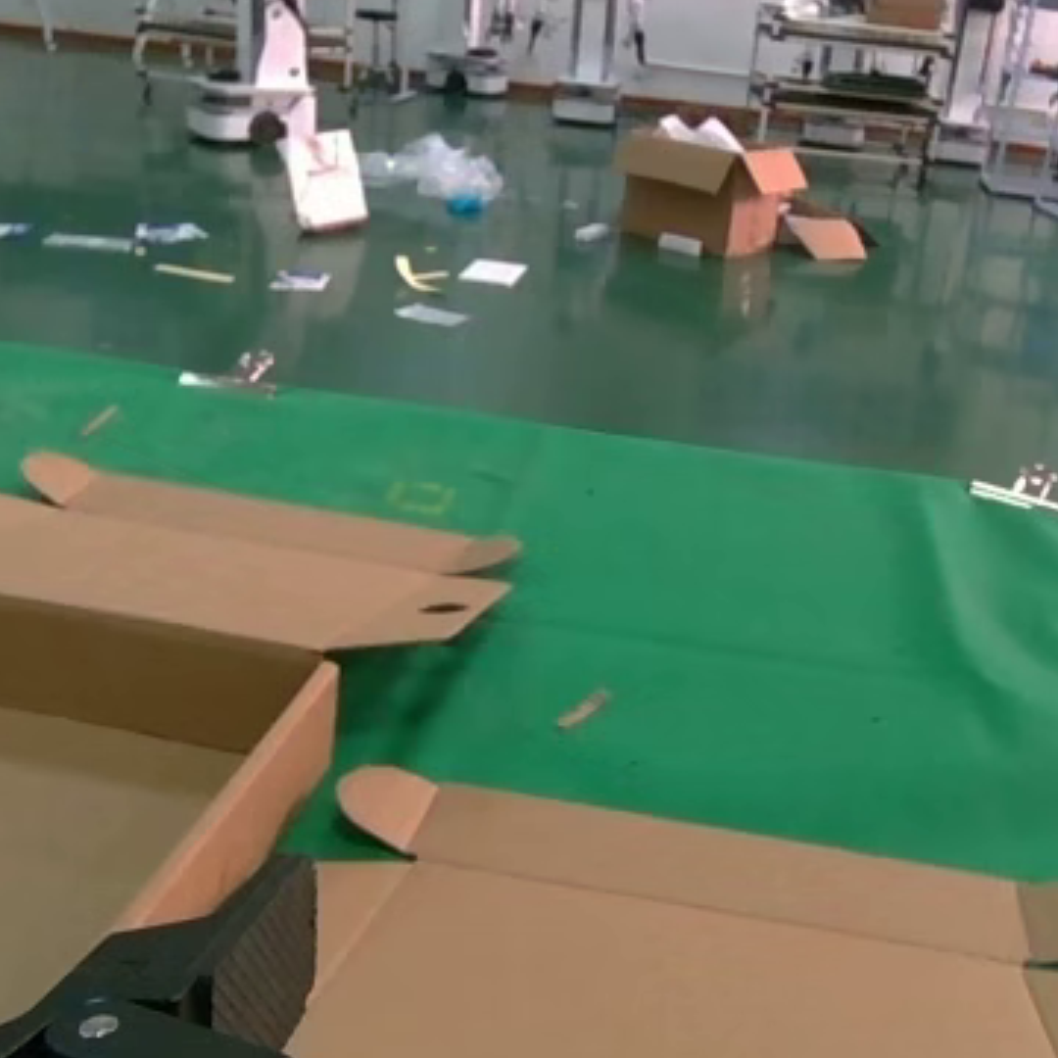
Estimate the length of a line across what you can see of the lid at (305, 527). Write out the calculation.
Real size ≈ 29.4 cm
Edges: (25, 475), (502, 564)
Size in the image = sqrt((502 - 25)^2 + (564 - 475)^2) = 485 px
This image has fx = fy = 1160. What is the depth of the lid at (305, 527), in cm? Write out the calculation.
Depth = focal length * real size / size in the image = 1160 * 29.4 / 485 = 70.3 cm
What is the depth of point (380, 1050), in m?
0.356
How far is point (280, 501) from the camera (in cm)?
72.1
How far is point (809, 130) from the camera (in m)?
6.941
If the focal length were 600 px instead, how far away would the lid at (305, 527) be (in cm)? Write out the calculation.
Depth = focal length * real size / size in the image = 600 * 29.4 / 485 = 36.4 cm
